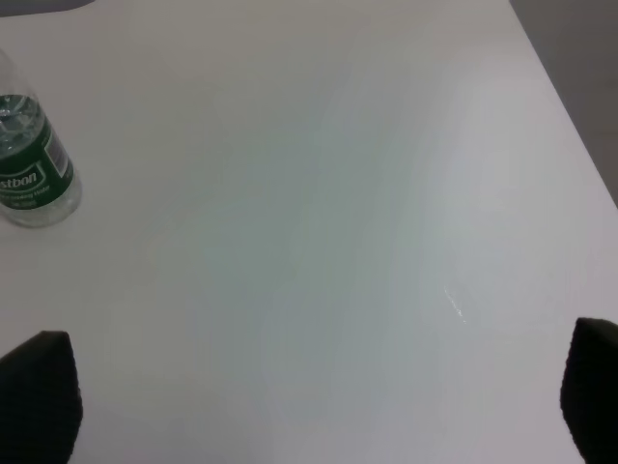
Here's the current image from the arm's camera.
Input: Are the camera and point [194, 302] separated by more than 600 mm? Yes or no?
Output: no
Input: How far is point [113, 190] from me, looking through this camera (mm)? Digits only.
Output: 442
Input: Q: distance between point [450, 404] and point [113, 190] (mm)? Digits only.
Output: 284
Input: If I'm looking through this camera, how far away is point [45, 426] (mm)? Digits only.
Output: 105
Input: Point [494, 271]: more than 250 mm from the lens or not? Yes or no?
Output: yes
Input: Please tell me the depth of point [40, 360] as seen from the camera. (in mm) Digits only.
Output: 103
